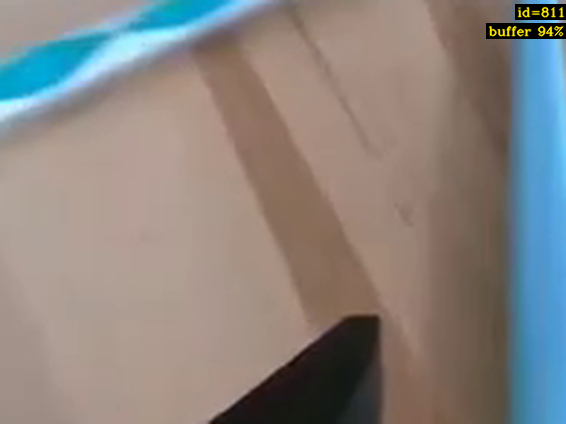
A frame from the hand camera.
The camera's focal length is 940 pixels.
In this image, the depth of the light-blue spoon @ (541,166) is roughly 0.163 m.
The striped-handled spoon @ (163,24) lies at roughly 0.167 m from the camera.
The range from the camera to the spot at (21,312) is 0.173 m.
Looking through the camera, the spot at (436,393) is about 0.168 m away.
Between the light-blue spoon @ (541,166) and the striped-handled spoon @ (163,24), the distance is 0.071 m.
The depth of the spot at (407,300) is 0.170 m.
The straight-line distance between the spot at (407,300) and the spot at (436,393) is 0.017 m.
